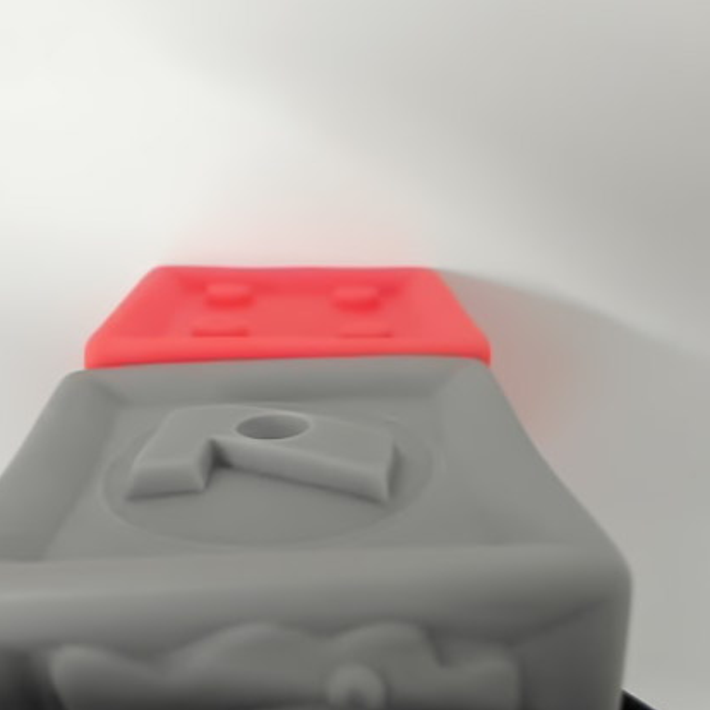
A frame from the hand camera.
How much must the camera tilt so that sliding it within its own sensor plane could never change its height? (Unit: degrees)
16 degrees
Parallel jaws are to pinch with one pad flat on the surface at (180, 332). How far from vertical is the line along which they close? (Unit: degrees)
87 degrees
